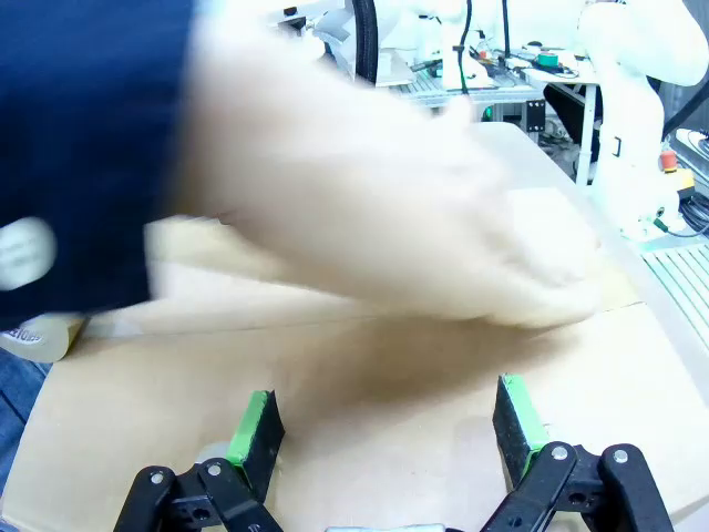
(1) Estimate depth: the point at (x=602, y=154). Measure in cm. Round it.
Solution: 57
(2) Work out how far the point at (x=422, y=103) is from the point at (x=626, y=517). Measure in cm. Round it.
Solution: 161
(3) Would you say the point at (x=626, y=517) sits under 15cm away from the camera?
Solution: yes
